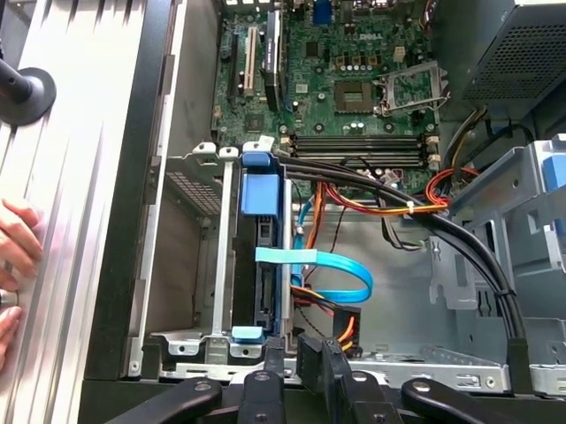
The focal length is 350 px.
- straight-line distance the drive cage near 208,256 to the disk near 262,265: 17.1 centimetres
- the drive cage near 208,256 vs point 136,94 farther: The drive cage near 208,256
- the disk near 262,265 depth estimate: 20.9 centimetres
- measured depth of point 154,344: 18.7 centimetres
